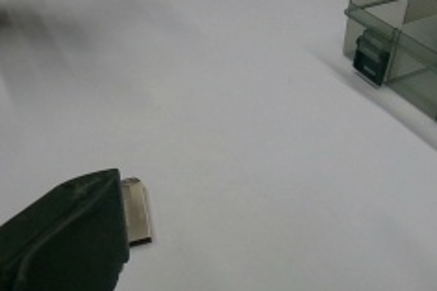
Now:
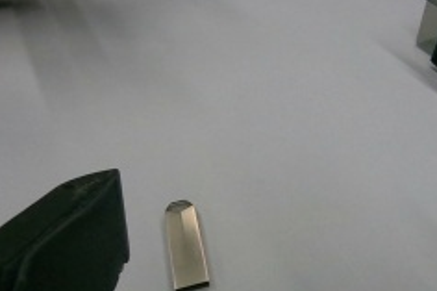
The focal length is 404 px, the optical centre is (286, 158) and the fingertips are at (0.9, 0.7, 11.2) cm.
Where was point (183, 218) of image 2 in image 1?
[131, 190]
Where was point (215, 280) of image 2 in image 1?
[157, 237]
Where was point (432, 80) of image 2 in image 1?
[354, 82]
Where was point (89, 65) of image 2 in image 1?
[54, 74]
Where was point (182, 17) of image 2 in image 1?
[139, 33]
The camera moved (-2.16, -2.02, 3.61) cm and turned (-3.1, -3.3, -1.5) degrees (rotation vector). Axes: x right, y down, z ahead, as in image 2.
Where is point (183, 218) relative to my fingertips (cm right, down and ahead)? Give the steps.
In image 1: (131, 190)
Lens distortion: small
Corrected for the turn = (131, 190) rotated by (3.1, 3.3, 1.5) degrees = (157, 164)
Parallax in y = 164 − 218 = -54 px
Pixels from centre = 164 − 158 = 6 px
Depth = (focal length × move down − pixels from centre × move ahead) / parallax = (404 × (-2.02) − 6 × 3.61) / (-54) = (-816.08 − 21.66) / (-54) = -837.74 / (-54) = 15.5 cm
Right of the camera = (x − centre x) × depth / focal length = (183 − 286) × 15.5 / 404 = -4.0 cm
Down from the camera = (y − centre y) × depth / focal length = (218 − 158) × 15.5 / 404 = 2.3 cm
Offset = (right, down, depth) − fingertips = (-4.0, 2.3, 15.5) − (0.9, 0.7, 11.2) = (-4.9, 1.6, 4.3) cm
Would closing now pinch that exact spot? no
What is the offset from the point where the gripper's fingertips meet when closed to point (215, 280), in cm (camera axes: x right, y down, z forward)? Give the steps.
In image 1: (157, 237)
Lens distortion: small
Corrected for the turn = (157, 237) rotated by (3.1, 3.3, 1.5) degrees = (182, 210)
Parallax in y = 210 − 280 = -70 px
Pixels from centre = 210 − 158 = 52 px
Depth = (focal length × move down − pixels from centre × move ahead) / parallax = (404 × (-2.02) − 52 × 3.61) / (-70) = (-816.08 − 187.72) / (-70) = -1003.8 / (-70) = 14.3 cm
Right of the camera = (x − centre x) × depth / focal length = (215 − 286) × 14.3 / 404 = -2.5 cm
Down from the camera = (y − centre y) × depth / focal length = (280 − 158) × 14.3 / 404 = 4.3 cm
Offset = (right, down, depth) − fingertips = (-2.5, 4.3, 14.3) − (0.9, 0.7, 11.2) = (-3.4, 3.6, 3.1) cm
Would closing now pinch that exact spot? no
